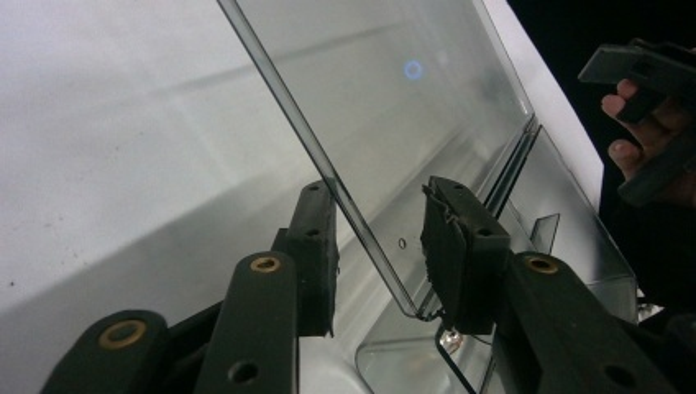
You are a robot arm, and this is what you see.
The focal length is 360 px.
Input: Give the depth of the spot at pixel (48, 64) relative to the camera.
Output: 103 mm
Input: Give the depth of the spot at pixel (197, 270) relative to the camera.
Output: 109 mm
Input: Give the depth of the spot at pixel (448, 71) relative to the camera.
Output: 269 mm
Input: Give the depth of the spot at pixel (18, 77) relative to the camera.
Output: 97 mm
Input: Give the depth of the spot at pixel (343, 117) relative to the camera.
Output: 177 mm
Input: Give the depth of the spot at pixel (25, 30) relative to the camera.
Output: 103 mm
